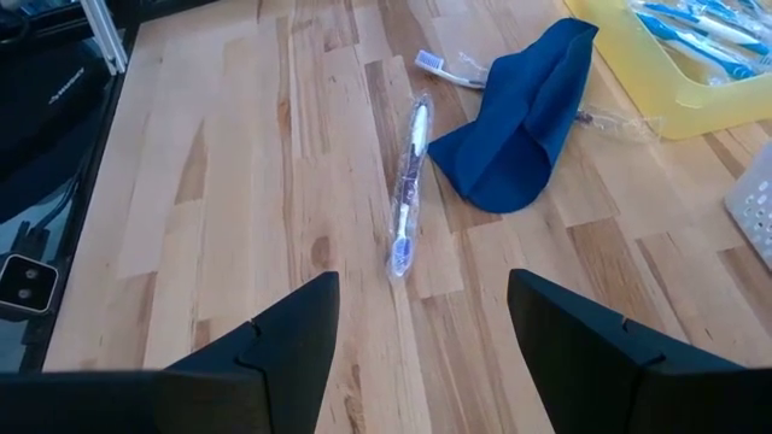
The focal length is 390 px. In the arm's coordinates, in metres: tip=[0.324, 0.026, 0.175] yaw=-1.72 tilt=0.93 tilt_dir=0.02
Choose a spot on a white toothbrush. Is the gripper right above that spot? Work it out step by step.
White toothbrush: at (446, 70)
Going straight down, the gripper lands at: (471, 385)
Error right in the picture ≈ 0.006 m, after correcting for the viewing angle (in raw pixels, the point is left of the landing spot)
Error up in the picture ≈ 0.308 m
Picture right, in the arm's axes = (cos(yaw), sin(yaw)) = (cos(-1.72), sin(-1.72)) = (-0.149, -0.989)
Picture up, in the arm's axes = (-sin(yaw), cos(yaw)) = (0.989, -0.149)
Move = error right × picture right + error up × picture up = 0.006 × (-0.149, -0.989) + 0.308 × (0.989, -0.149) = (0.304, -0.052) m
New position = tip + move = (0.324, 0.026) + (0.304, -0.052) = (0.628, -0.026) m
Distance to move = √(0.304² + (-0.052)²) = 0.308 m
Lined up (within 0.02 m)? 0.308 ≥ 0.02, so no
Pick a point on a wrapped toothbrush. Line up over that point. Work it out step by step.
Wrapped toothbrush: at (408, 187)
Going straight down, the gripper lands at: (471, 385)
Error right in the picture ≈ -0.037 m
Error up in the picture ≈ 0.157 m
Picture right, in the arm's axes = (cos(yaw), sin(yaw)) = (cos(-1.72), sin(-1.72)) = (-0.149, -0.989)
Picture up, in the arm's axes = (-sin(yaw), cos(yaw)) = (0.989, -0.149)
Move = error right × picture right + error up × picture up = -0.037 × (-0.149, -0.989) + 0.157 × (0.989, -0.149) = (0.161, 0.013) m
New position = tip + move = (0.324, 0.026) + (0.161, 0.013) = (0.485, 0.039) m
Distance to move = √(0.161² + 0.013²) = 0.162 m
Lined up to begin with (within 0.02 m)? 0.162 ≥ 0.02, so no
